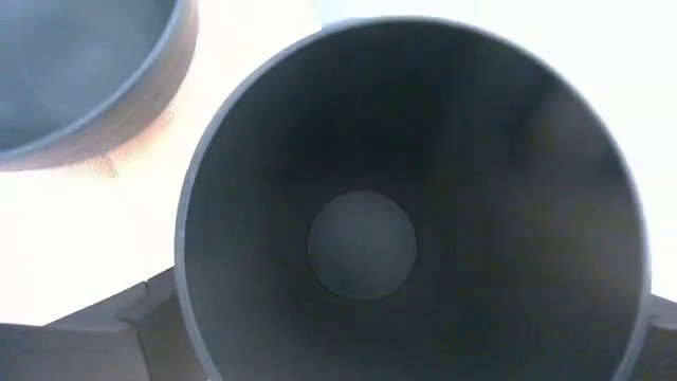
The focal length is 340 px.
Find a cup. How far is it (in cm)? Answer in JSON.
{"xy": [413, 213], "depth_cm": 15.3}
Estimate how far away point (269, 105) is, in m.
0.07
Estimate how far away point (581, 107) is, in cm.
6.5
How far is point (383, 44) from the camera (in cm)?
7.0
